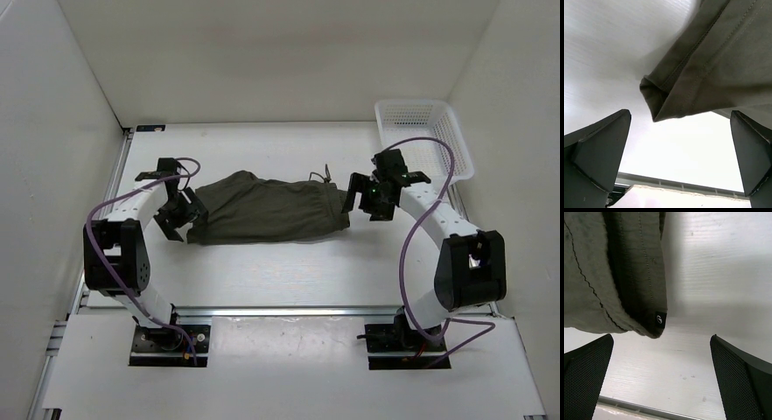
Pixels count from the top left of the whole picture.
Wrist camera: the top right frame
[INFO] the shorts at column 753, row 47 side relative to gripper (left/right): right
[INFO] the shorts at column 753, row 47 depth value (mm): 161
